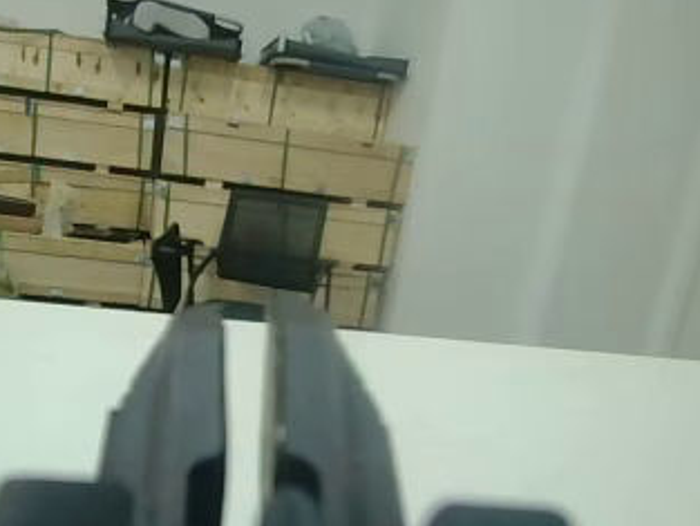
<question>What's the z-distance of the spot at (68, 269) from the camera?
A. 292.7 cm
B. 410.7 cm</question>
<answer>A</answer>
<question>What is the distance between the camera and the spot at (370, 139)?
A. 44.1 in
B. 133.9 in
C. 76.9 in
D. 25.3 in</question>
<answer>B</answer>
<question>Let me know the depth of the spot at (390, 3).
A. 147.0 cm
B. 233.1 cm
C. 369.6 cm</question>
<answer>C</answer>
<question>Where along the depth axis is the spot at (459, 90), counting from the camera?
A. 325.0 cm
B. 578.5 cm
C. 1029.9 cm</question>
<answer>A</answer>
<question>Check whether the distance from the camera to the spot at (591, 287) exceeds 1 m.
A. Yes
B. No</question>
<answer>A</answer>
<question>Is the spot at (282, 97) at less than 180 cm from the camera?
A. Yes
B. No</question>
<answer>B</answer>
